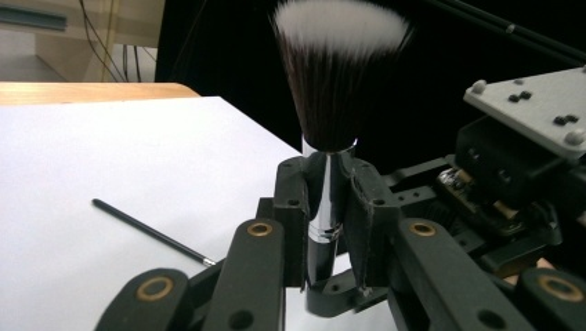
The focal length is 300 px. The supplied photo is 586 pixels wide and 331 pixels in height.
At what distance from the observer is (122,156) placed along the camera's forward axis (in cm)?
33.5

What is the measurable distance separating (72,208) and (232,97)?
115.5cm

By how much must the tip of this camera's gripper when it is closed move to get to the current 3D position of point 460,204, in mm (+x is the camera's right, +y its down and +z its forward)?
(81, 14, 49)

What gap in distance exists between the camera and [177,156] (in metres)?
0.378

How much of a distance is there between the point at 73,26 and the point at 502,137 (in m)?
1.639

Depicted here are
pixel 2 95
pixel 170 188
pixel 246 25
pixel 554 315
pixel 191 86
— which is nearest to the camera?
pixel 554 315

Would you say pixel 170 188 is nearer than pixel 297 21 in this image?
No

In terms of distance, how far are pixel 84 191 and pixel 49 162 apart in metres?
0.051

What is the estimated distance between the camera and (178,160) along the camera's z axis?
0.372 metres

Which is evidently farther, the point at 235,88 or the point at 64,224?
the point at 235,88

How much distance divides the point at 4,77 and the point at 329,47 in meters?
1.930

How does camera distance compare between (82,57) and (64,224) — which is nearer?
(64,224)

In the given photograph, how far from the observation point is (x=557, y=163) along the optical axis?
13.1 centimetres

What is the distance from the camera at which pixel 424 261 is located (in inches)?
2.36

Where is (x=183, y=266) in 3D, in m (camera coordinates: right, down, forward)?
(-0.093, 0.086, 0.251)

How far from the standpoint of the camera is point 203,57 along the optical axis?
1.361 meters

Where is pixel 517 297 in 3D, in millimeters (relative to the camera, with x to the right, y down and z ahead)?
(44, 26, 58)

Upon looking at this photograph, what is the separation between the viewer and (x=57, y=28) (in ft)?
4.031

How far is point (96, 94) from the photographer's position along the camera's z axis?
0.455 metres

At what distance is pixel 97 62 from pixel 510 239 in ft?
5.765

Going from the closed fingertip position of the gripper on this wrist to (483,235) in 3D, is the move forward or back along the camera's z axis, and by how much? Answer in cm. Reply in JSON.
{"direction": "forward", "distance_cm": 3.8}

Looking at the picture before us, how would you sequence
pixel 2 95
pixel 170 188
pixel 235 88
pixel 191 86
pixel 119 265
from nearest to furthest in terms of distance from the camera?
pixel 119 265 → pixel 170 188 → pixel 2 95 → pixel 235 88 → pixel 191 86

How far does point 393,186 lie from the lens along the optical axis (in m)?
0.180

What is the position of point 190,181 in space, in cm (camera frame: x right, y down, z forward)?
(-12.0, 1.9, 34.8)

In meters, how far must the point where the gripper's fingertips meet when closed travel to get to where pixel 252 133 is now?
0.424

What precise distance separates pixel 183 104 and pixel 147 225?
0.950ft

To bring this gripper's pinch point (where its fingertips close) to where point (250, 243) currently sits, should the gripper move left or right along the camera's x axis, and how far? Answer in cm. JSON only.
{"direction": "left", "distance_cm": 1.9}
